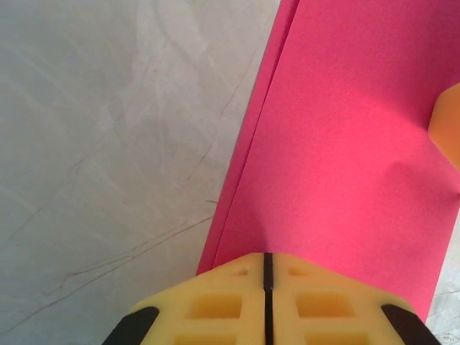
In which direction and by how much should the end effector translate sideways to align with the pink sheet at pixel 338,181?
My estimate is 0.8 in to the right.
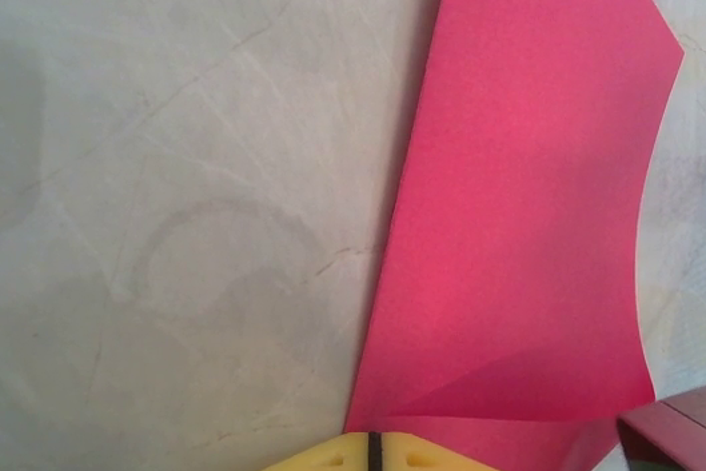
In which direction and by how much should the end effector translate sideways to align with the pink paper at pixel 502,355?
My estimate is 1.1 in to the right.
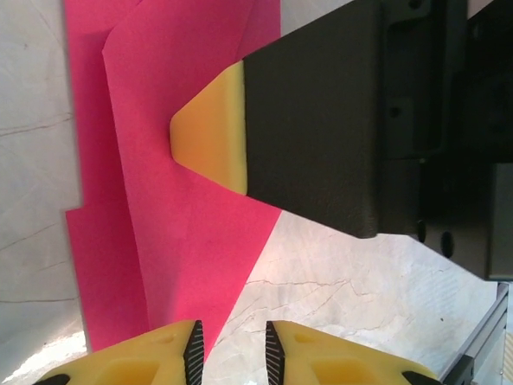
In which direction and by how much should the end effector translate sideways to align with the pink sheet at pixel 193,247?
My estimate is 0.6 in to the left.
